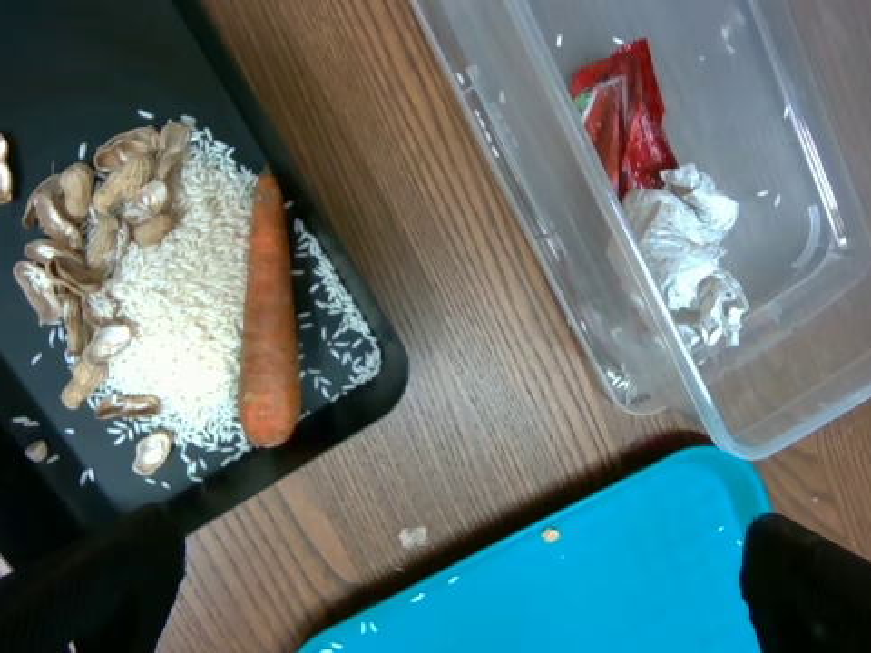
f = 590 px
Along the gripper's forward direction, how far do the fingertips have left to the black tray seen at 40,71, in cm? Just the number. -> 20.6
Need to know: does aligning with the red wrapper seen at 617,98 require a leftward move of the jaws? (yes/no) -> no
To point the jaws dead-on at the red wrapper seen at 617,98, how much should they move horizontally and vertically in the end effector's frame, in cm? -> 7.5 right; 4.6 up
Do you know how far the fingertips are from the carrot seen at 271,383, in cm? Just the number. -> 18.9
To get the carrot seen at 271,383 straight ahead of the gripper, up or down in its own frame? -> down
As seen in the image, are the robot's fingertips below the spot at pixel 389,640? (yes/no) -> no
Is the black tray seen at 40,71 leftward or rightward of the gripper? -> left
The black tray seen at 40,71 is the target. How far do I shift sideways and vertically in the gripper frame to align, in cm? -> 18.5 left; 6.1 up
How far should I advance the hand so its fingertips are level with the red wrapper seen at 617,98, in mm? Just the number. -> 240
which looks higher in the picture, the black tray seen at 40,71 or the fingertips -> the black tray seen at 40,71
